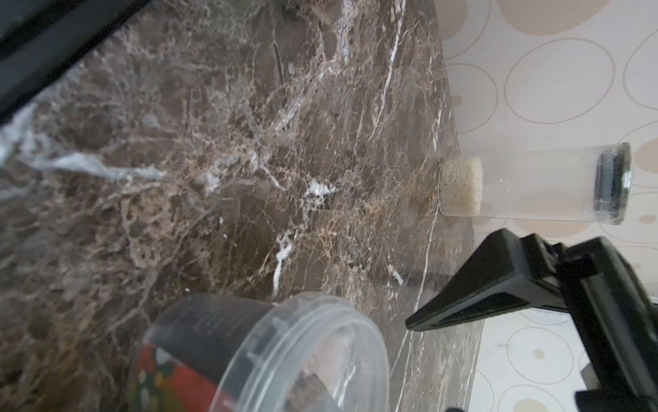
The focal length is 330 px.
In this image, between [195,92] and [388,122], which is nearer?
[195,92]

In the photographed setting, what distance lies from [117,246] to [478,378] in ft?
2.421

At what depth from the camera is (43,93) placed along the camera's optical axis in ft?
0.279

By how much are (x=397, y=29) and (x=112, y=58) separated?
0.234 meters

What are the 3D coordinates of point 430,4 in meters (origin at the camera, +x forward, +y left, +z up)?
(0.345, -0.094, 0.176)

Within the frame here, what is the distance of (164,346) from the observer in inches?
3.79

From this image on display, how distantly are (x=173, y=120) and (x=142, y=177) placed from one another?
0.89 inches

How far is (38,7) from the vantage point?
77mm

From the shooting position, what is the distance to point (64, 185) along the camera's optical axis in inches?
3.48

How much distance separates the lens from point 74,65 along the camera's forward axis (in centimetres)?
9.2

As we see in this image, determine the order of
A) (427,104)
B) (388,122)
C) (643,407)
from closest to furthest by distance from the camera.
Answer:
(643,407), (388,122), (427,104)

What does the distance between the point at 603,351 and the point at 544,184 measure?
24.6cm

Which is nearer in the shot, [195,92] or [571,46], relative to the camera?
[195,92]

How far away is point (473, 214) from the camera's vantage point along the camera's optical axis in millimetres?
391

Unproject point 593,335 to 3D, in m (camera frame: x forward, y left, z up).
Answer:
(0.130, -0.096, -0.045)

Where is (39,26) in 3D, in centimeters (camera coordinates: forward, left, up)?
(8.3, 7.5, 4.3)

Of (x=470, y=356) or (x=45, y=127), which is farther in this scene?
(x=470, y=356)

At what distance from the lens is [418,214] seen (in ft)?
1.106

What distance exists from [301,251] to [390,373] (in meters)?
0.175

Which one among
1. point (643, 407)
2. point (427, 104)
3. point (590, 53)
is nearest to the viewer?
point (643, 407)

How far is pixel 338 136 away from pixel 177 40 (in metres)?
0.110

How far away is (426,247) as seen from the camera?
1.193 ft

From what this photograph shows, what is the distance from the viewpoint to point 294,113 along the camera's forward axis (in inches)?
6.87
